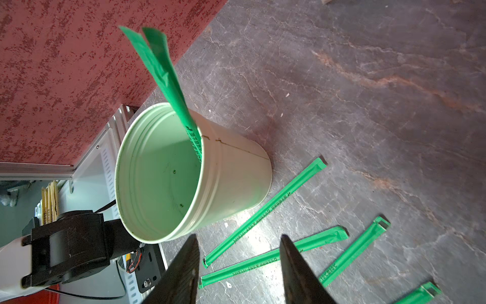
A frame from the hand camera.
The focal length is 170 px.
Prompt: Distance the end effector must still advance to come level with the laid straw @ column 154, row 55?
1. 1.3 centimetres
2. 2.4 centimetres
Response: 2. 2.4 centimetres

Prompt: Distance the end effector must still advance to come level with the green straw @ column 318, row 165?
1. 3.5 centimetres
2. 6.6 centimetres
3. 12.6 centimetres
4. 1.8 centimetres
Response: 3. 12.6 centimetres

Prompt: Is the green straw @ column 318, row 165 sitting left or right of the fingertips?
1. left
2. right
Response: 2. right

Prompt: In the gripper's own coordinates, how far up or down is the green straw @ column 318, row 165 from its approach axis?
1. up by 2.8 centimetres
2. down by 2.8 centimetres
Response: 2. down by 2.8 centimetres

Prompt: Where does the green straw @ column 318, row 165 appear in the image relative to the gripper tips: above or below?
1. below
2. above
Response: 2. above

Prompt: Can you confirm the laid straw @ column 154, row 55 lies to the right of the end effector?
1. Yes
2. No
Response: 2. No

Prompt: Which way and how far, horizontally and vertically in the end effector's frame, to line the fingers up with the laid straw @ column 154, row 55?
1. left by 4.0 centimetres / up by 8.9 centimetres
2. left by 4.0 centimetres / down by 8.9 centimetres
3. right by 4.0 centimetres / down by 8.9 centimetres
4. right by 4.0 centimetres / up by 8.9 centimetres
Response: 1. left by 4.0 centimetres / up by 8.9 centimetres

